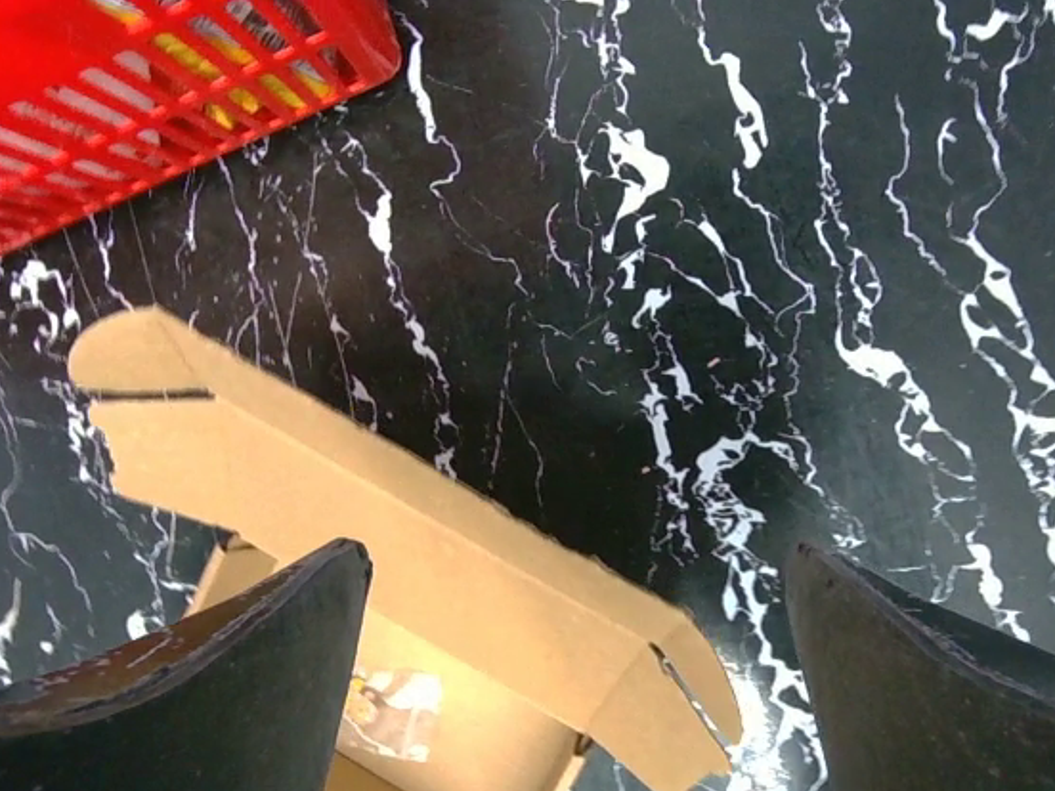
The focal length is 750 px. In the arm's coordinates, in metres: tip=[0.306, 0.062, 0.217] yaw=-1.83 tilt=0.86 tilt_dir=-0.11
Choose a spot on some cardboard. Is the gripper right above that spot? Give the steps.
Cardboard: at (543, 656)
Spot straight below the gripper: (657, 498)
Error right in the picture ≈ -0.036 m
Error up in the picture ≈ -0.055 m
Picture right, in the arm's axes = (cos(yaw), sin(yaw)) = (cos(-1.83), sin(-1.83)) = (-0.256, -0.967)
Picture up, in the arm's axes = (-sin(yaw), cos(yaw)) = (0.967, -0.256)
Move = error right × picture right + error up × picture up = -0.036 × (-0.256, -0.967) + (-0.055) × (0.967, -0.256) = (-0.044, 0.049) m
Target = tip + move = (0.306, 0.062) + (-0.044, 0.049) = (0.262, 0.111) m
Distance to move = √((-0.044)² + 0.049²) = 0.066 m
Lined up (within 0.02 m)? 0.066 ≥ 0.02, so no
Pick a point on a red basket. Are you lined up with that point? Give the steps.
Red basket: at (102, 98)
Spot straight below the gripper: (657, 498)
Error right in the picture ≈ -0.198 m
Error up in the picture ≈ 0.154 m
Picture right, in the arm's axes = (cos(yaw), sin(yaw)) = (cos(-1.83), sin(-1.83)) = (-0.256, -0.967)
Picture up, in the arm's axes = (-sin(yaw), cos(yaw)) = (0.967, -0.256)
Move = error right × picture right + error up × picture up = -0.198 × (-0.256, -0.967) + 0.154 × (0.967, -0.256) = (0.200, 0.152) m
Target = tip + move = (0.306, 0.062) + (0.200, 0.152) = (0.506, 0.214) m
Distance to move = √(0.200² + 0.152²) = 0.251 m
Lined up (within 0.02 m)? 0.251 ≥ 0.02, so no
